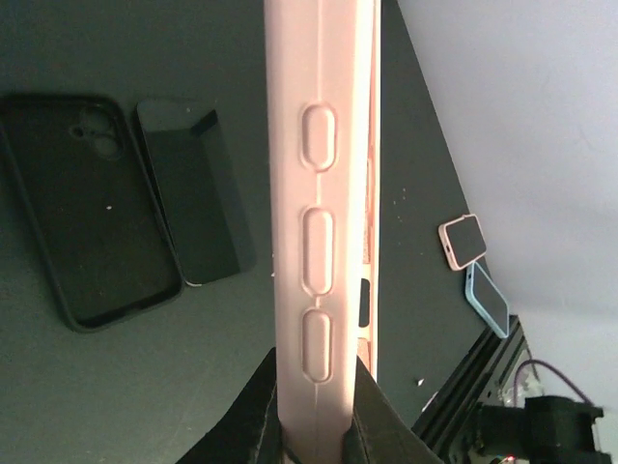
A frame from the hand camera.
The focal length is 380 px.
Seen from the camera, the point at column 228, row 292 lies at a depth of 302mm.
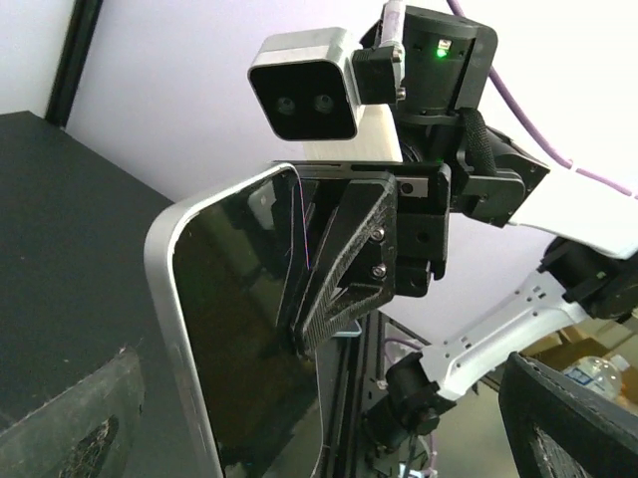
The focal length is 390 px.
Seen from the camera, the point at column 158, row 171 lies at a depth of 796mm.
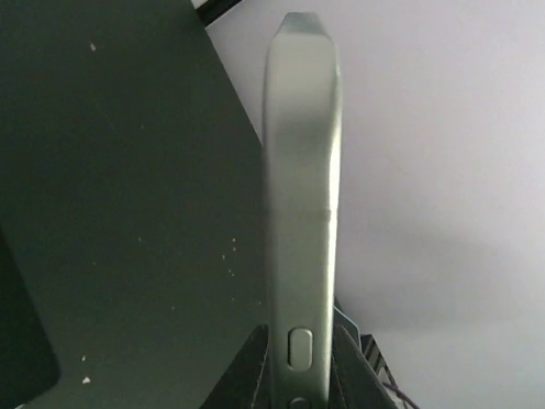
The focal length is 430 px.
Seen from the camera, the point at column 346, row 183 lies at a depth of 828mm.
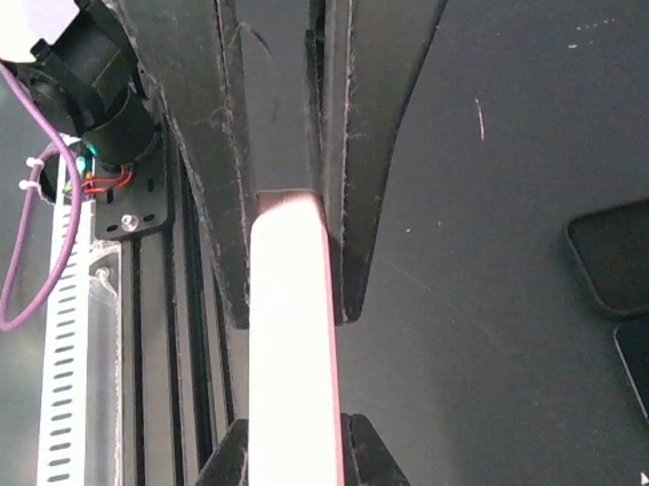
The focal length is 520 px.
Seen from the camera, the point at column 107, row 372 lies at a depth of 393mm.
